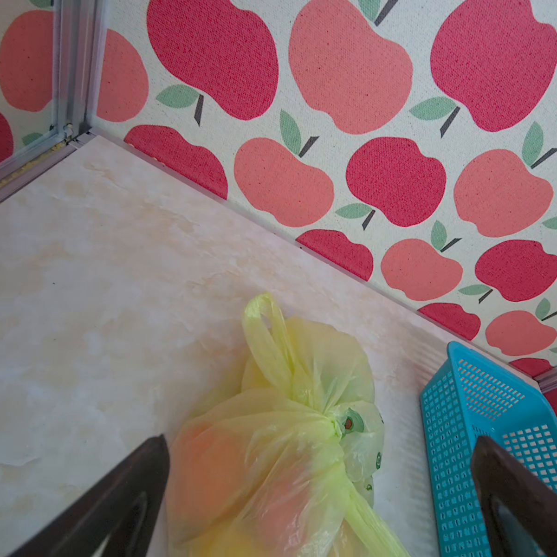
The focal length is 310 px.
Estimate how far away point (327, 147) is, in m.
0.52
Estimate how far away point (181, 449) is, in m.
0.27
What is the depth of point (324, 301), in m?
0.55
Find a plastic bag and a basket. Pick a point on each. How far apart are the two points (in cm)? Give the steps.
Plastic bag: pixel (277, 459), depth ≈ 23.3 cm
Basket: pixel (478, 401), depth ≈ 56.8 cm
Gap across the image ≈ 33.5 cm
Depth gap = 56.8 - 23.3 = 33.5 cm
Distance = √(gap across the image² + depth gap²) = √(33.5² + 33.5²) = 47.4 cm
